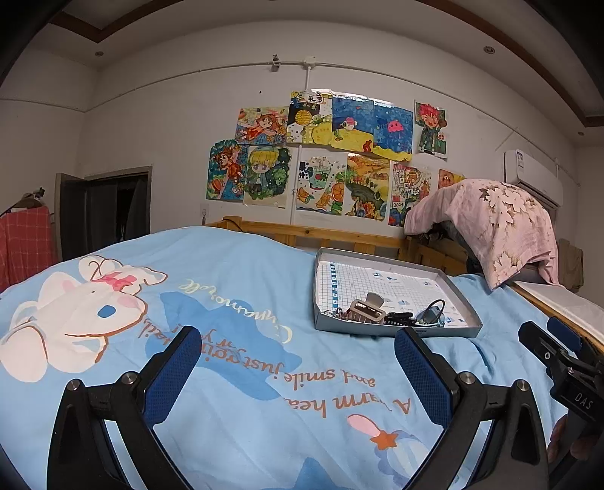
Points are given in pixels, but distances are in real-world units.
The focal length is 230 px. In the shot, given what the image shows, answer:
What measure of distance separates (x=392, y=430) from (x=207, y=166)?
146.5cm

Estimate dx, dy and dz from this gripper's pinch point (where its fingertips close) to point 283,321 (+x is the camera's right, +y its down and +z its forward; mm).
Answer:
(-24, 55, 219)

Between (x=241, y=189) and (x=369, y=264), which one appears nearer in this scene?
(x=369, y=264)

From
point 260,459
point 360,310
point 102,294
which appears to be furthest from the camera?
point 360,310

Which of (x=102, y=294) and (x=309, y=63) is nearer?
(x=102, y=294)

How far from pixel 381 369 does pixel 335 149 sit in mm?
1194

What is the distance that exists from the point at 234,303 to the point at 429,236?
972 mm

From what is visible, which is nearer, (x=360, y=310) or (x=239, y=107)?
(x=360, y=310)

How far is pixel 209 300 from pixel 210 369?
0.426 feet

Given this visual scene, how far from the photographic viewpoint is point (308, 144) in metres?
1.18

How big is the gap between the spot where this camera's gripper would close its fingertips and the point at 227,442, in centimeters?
12.2

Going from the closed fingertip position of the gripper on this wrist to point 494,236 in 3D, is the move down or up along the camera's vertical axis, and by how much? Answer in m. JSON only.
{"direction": "up", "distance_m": 0.111}

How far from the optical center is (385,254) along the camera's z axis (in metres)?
1.27

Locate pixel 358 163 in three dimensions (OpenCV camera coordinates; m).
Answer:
(0.334, -0.555, 1.189)

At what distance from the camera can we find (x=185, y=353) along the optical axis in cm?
8.7

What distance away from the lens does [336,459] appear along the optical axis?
0.14 meters

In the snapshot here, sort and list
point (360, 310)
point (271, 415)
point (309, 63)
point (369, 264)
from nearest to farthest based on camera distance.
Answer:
point (271, 415) < point (360, 310) < point (369, 264) < point (309, 63)

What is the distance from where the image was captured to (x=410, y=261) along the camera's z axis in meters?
1.22

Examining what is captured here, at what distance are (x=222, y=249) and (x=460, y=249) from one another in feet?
2.96

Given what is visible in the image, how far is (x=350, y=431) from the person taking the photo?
0.17 meters

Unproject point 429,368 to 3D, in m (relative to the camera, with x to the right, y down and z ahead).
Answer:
(0.049, 0.040, 0.071)

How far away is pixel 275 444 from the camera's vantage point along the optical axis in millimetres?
148

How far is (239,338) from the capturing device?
0.912ft

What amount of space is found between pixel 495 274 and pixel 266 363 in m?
0.61

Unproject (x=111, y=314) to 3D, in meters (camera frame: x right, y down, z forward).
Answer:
(-0.217, 0.060, 0.199)

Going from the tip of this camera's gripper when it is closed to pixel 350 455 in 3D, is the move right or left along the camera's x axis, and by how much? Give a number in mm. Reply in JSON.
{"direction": "right", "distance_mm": 43}

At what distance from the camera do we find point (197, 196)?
1.30 metres
